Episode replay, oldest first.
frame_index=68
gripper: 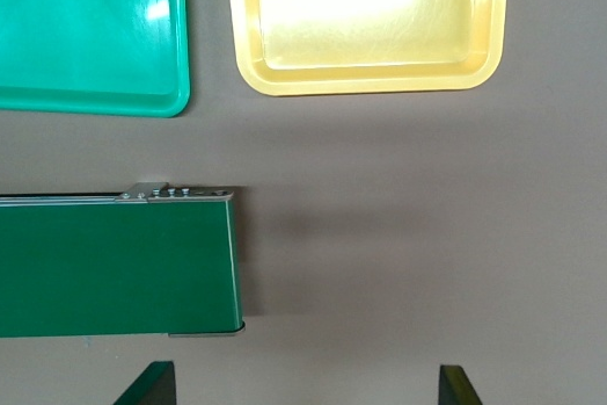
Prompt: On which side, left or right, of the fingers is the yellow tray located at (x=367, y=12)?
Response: right

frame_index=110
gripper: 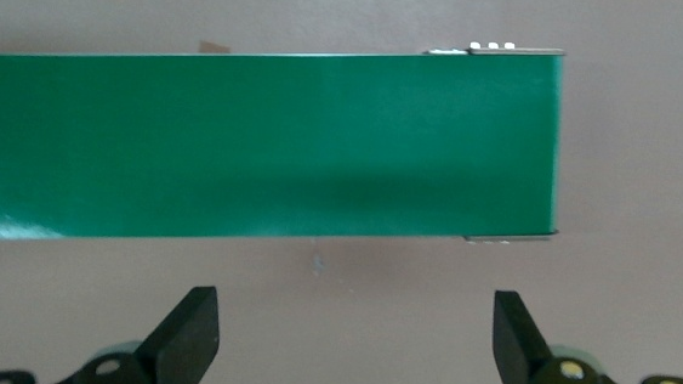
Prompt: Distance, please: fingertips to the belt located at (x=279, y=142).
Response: 234 mm

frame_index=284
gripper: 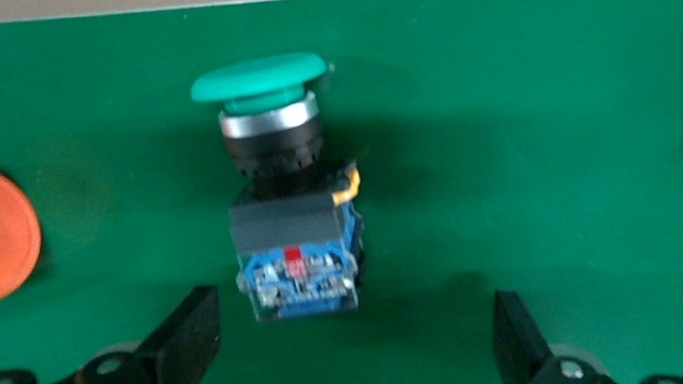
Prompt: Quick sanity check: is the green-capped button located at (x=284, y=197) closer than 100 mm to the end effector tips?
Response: yep

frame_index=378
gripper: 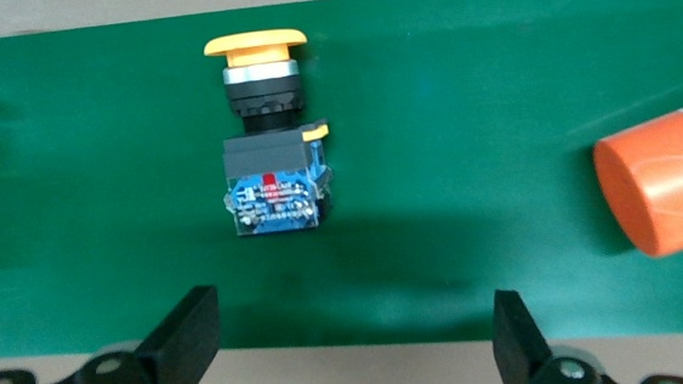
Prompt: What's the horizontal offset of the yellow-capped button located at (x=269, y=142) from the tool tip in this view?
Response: left by 35 mm

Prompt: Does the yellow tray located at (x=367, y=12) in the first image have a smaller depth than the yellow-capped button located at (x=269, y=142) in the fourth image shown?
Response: nope

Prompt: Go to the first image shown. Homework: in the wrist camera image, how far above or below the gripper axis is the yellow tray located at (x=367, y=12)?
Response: up by 227 mm

